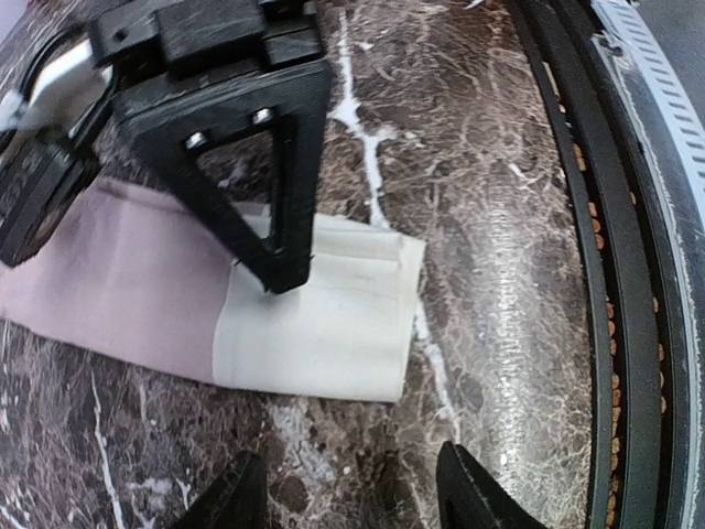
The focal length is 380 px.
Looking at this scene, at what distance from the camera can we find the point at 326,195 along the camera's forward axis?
0.584 feet

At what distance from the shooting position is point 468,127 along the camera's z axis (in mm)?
181

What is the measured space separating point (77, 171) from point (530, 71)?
23.9 cm

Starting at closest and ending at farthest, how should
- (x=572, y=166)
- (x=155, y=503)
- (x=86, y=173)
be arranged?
(x=86, y=173) → (x=155, y=503) → (x=572, y=166)

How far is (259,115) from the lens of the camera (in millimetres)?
102

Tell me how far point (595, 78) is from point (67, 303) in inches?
13.45

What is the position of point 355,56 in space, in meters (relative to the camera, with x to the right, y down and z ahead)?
(0.007, -0.128, 0.207)

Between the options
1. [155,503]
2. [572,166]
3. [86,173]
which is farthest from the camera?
[572,166]

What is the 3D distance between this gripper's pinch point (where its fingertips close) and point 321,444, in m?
0.055

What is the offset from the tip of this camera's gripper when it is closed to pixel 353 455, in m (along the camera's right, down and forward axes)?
(0.001, 0.022, 0.047)

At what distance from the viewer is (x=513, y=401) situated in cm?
13.8

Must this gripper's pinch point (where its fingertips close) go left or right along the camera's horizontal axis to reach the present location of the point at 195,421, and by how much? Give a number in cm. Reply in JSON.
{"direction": "left", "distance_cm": 6.9}

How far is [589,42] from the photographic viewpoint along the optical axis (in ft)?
0.632

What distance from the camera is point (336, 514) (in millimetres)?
132

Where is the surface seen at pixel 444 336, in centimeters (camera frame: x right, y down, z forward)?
(4.2, 2.9, 15.0)

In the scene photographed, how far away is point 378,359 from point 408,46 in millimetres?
184

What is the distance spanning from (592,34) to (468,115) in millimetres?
143

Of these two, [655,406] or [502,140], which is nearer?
[655,406]

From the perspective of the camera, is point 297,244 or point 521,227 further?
point 521,227

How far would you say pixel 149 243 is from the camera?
172 millimetres

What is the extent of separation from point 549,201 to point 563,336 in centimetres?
6.5

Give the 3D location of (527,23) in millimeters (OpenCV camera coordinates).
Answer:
(129, -169, 205)

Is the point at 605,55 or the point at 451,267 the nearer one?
the point at 451,267

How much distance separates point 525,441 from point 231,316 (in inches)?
5.31

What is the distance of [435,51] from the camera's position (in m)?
0.202

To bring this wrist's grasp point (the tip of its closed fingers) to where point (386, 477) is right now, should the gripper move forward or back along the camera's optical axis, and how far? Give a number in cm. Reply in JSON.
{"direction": "forward", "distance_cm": 4.3}

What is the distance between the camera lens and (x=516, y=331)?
0.147m
